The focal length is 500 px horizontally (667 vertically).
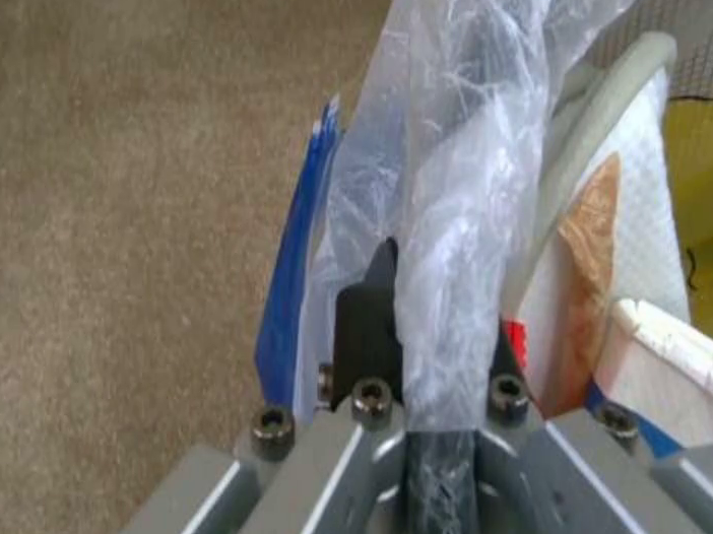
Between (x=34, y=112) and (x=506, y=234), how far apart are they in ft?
1.876

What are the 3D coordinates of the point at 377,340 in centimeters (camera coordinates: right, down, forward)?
(0.5, 1.3, 11.3)

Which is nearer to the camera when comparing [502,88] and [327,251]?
[502,88]

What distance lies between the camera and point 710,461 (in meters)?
0.078

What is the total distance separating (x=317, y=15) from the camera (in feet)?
2.096

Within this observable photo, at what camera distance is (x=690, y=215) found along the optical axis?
19.7 cm

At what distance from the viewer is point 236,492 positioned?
3.24 inches

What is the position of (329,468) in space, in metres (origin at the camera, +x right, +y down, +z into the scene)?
(-0.004, 0.025, 0.081)

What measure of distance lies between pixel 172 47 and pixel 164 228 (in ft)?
0.625

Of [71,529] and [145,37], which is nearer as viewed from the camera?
[71,529]

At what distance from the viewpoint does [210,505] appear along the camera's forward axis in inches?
3.05

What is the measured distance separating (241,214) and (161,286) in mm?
95

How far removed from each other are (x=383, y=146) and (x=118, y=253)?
15.80 inches

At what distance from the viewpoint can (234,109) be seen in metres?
0.560

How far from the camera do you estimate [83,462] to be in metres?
0.399

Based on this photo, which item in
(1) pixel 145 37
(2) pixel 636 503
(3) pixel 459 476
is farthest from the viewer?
(1) pixel 145 37

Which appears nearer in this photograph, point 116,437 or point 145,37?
point 116,437

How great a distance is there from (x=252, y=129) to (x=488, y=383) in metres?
0.492

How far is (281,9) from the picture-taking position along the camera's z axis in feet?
2.078

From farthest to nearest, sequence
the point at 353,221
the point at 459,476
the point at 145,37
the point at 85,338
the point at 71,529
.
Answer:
the point at 145,37 → the point at 85,338 → the point at 71,529 → the point at 353,221 → the point at 459,476

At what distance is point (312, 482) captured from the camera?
0.259 feet

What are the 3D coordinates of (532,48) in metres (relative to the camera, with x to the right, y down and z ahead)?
(0.037, -0.035, 0.105)
